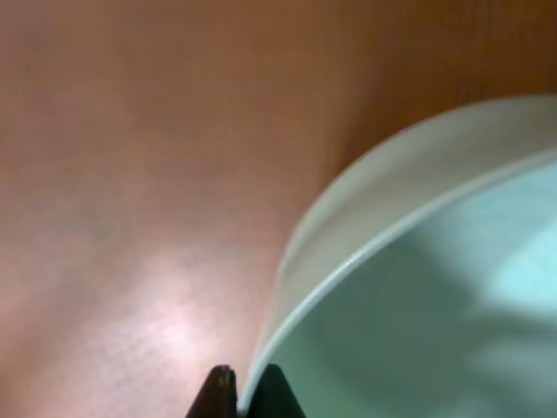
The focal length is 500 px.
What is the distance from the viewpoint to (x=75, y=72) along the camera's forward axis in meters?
0.115

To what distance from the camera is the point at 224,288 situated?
143 millimetres

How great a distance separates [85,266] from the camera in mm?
147

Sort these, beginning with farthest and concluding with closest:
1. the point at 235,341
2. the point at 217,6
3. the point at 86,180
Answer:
the point at 235,341 > the point at 86,180 > the point at 217,6

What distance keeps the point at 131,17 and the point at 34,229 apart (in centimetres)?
7.2

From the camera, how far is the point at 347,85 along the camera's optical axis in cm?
10.7

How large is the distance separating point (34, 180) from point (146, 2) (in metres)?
0.060

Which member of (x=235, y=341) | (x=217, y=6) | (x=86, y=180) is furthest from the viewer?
(x=235, y=341)

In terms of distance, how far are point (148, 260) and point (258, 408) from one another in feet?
0.254

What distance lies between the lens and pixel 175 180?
12.6cm

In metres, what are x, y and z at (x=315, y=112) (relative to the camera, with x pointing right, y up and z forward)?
(0.008, 0.021, 0.111)

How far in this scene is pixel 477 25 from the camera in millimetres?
97

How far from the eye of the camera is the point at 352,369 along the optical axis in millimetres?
129

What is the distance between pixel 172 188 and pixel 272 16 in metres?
0.050

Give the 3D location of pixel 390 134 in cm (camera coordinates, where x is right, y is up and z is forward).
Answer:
(2.4, 1.6, 11.1)

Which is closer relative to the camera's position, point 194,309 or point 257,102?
point 257,102

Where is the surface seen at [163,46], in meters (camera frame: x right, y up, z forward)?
(-0.025, 0.036, 0.108)

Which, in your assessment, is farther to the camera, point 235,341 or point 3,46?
point 235,341

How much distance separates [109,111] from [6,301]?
8.6 centimetres

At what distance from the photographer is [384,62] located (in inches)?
4.07

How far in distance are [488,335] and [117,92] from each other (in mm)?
112

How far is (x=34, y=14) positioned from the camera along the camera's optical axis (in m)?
0.108

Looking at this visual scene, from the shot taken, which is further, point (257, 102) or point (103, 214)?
point (103, 214)
